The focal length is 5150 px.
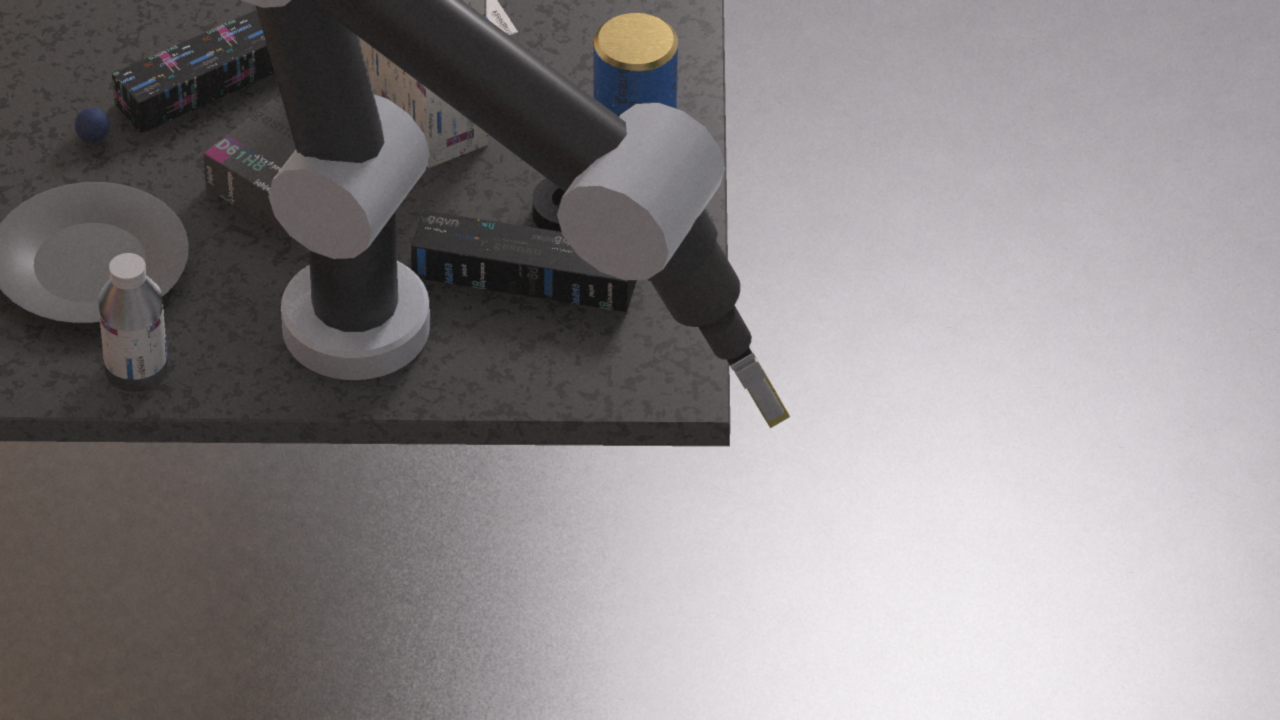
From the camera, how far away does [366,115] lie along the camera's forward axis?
4210 mm

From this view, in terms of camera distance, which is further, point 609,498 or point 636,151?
point 609,498

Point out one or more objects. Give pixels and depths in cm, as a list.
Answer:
- box (511, 262): 441.4 cm
- can (635, 62): 448.5 cm

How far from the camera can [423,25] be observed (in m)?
4.039

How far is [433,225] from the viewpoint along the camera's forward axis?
4.444 m

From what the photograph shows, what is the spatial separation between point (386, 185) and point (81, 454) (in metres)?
1.188

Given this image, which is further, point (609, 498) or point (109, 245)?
point (609, 498)

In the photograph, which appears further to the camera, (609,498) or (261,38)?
(609,498)

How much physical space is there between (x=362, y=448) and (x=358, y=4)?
53.25 inches

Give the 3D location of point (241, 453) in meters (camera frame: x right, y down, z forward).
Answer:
(-0.414, 0.097, 5.345)

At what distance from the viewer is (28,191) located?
452.3 cm

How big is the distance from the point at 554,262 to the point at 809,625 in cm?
88.6

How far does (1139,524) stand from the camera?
528.9 cm

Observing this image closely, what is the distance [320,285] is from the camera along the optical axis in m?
4.336

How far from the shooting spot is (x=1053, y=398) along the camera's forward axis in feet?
17.753

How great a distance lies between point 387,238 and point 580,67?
0.406 m

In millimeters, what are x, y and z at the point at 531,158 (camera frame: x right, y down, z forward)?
(-85, -158, 4032)

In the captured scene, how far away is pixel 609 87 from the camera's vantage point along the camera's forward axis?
14.792 feet
